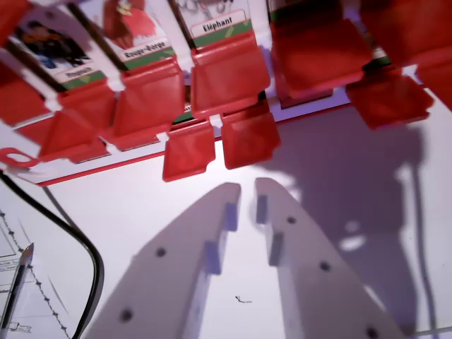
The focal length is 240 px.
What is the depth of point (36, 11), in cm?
7.6
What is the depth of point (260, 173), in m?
0.15
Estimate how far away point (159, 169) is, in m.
0.16
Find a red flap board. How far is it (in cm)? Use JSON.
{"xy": [250, 135], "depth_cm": 11.9}
